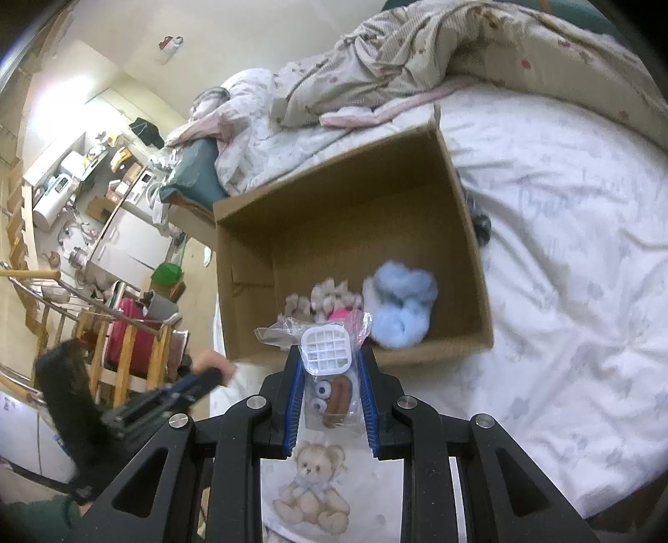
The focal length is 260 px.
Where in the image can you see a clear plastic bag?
(330, 376)

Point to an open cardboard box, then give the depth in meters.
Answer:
(375,229), 0.307 meters

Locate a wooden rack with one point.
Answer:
(105,347)

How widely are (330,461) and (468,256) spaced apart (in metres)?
0.283

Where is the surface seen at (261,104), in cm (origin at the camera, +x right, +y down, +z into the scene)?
(-30.3, -80.2, 87.0)

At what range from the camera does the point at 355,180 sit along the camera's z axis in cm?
25.9

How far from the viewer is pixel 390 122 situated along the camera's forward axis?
0.516 metres

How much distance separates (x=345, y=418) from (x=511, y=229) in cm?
29.0

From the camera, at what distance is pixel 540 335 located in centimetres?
19.4

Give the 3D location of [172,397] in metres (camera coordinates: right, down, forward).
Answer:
(-0.125, 0.085, 0.160)

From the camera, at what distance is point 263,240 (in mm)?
380

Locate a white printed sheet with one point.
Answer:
(563, 293)

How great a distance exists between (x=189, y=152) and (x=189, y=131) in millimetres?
107

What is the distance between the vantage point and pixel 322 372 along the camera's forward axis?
10.4 centimetres

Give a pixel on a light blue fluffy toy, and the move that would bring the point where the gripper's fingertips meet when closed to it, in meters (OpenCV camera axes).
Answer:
(403, 309), offset (0.068, -0.017, 0.112)

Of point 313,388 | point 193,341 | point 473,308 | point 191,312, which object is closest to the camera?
point 313,388

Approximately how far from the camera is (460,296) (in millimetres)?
252

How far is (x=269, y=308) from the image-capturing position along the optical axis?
0.369 m

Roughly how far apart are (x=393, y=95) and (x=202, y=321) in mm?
1537

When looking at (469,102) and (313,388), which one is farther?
(469,102)

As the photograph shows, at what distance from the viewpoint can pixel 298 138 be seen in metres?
0.701
